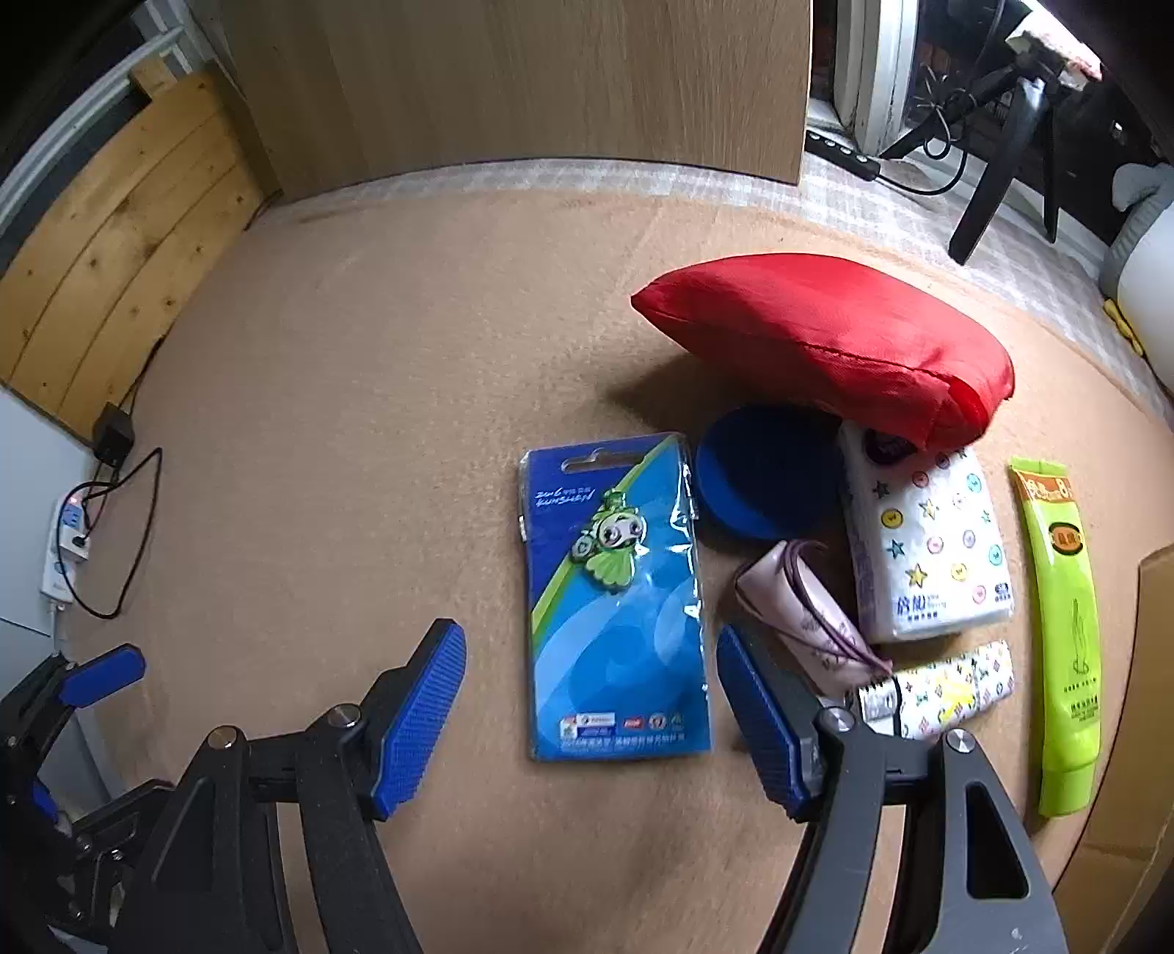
The width of the blue carded pin pack at (617, 595) is 5.6 centimeters.
The real-world distance between the pink pouch at (808, 617) and the blue carded pin pack at (617, 595) is approximately 6.0 centimeters.
The pink pouch at (808, 617) appears at a camera distance of 11.6 centimeters.
